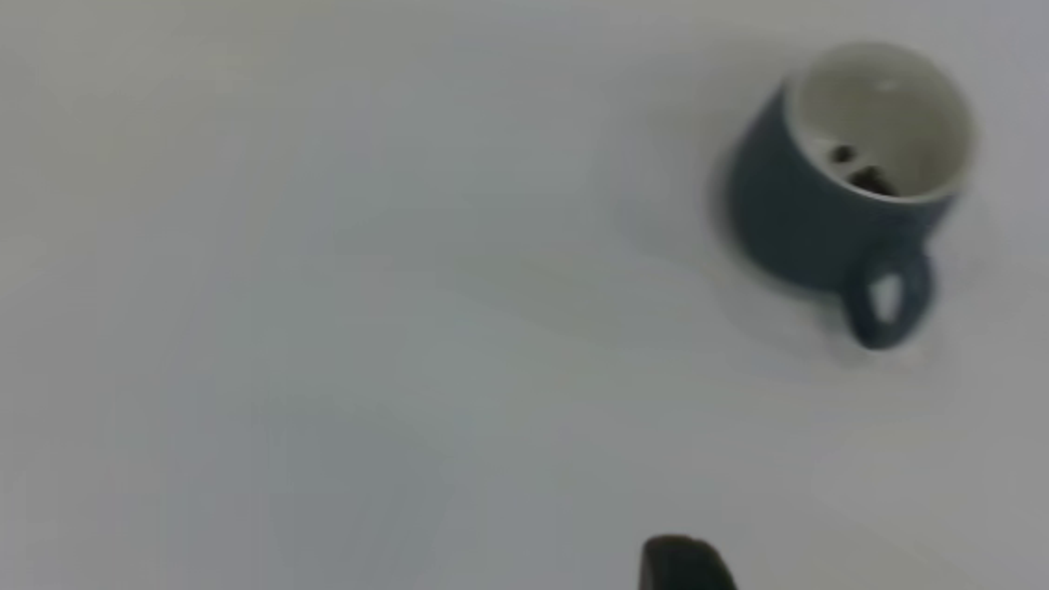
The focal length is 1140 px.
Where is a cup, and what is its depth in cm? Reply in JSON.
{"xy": [819, 209], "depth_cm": 47.1}
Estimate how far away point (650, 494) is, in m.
0.496
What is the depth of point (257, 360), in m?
0.511
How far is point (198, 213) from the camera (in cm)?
53.7
